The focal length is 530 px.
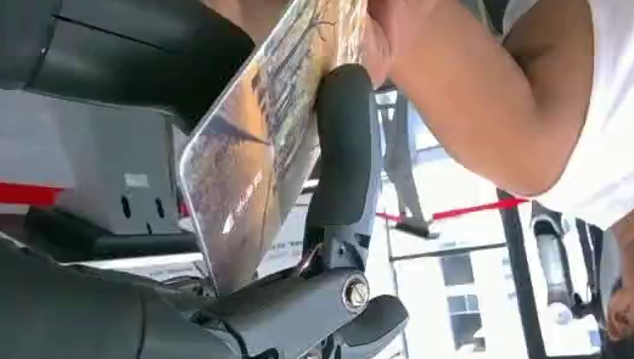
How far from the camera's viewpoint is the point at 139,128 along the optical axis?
1.209 m

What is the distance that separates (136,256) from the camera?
1.074 meters

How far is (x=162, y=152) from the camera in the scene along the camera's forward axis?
125.1cm

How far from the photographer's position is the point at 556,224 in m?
1.823

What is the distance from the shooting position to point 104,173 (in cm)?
108.3

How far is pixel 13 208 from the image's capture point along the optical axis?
45.38 inches

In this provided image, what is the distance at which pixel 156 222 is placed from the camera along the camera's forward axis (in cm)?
116.2

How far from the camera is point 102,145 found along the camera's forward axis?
1.101 m

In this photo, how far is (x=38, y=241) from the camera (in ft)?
3.313
